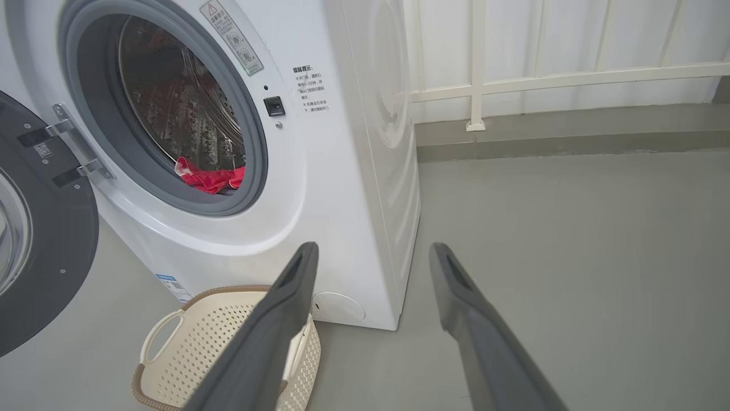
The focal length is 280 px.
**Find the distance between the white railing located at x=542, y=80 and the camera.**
88.4cm

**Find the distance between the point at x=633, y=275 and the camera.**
49.4cm

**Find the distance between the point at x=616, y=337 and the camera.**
41.9cm

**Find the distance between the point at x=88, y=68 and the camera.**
37.3cm

